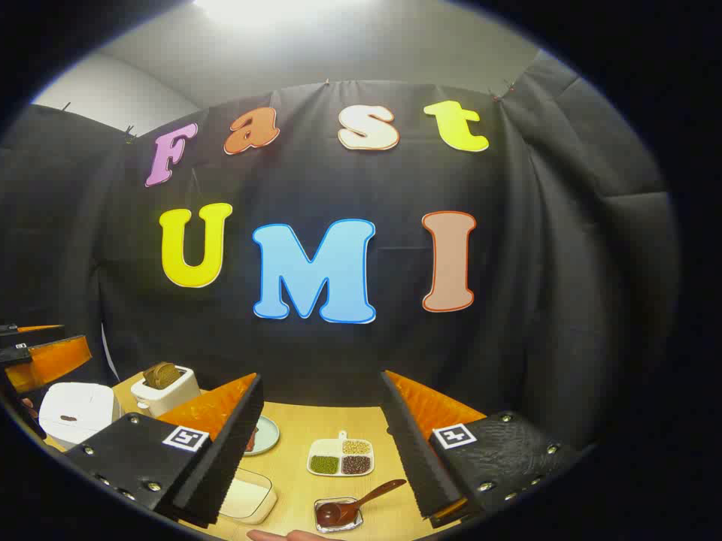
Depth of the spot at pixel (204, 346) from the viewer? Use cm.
65.6

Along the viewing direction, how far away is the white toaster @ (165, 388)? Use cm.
41.5

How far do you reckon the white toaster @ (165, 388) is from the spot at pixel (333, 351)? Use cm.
51.2

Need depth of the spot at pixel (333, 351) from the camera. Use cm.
64.9

